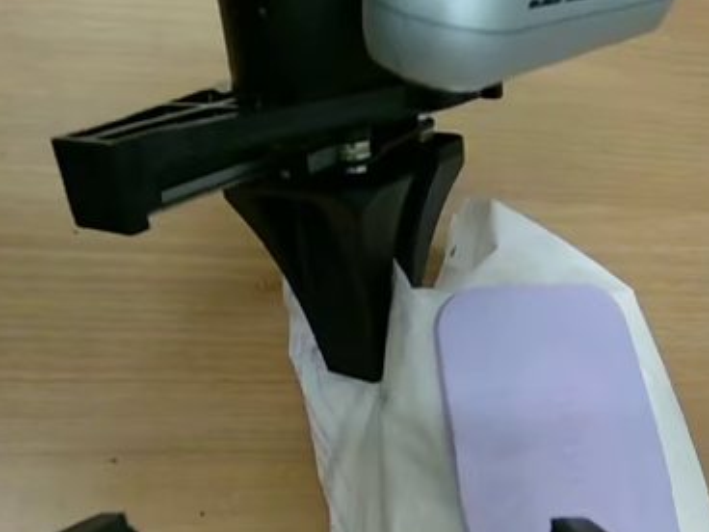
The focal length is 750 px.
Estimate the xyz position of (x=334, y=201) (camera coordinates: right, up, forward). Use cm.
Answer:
(-0.5, 1.6, 19.8)

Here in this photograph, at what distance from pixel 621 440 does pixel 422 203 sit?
3.59 inches

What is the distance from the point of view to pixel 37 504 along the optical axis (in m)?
0.240

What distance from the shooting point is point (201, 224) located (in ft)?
0.926

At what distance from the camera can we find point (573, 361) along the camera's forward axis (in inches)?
8.23

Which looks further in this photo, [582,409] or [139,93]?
[139,93]

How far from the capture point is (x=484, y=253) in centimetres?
25.7

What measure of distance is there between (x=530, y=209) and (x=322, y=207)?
0.138 m

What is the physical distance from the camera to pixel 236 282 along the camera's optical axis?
10.93 inches

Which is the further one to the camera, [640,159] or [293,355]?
[640,159]

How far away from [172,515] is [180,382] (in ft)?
0.147

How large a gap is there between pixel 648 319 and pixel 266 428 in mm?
167

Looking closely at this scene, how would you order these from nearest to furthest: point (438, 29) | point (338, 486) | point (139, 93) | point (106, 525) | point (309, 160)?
point (106, 525) → point (438, 29) → point (309, 160) → point (338, 486) → point (139, 93)

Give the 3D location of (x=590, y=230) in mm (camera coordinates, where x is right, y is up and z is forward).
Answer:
(102, 15, 317)

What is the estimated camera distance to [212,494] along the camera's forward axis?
0.251m

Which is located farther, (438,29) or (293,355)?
(293,355)

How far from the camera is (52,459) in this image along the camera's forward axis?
24.5 cm

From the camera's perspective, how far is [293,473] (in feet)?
0.849

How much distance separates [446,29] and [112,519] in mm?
99

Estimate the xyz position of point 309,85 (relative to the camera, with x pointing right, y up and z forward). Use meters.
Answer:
(-0.010, 0.042, 0.184)

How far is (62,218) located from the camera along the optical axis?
27.3cm

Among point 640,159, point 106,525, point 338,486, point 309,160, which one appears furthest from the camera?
point 640,159

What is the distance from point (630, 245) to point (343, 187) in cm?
17.3
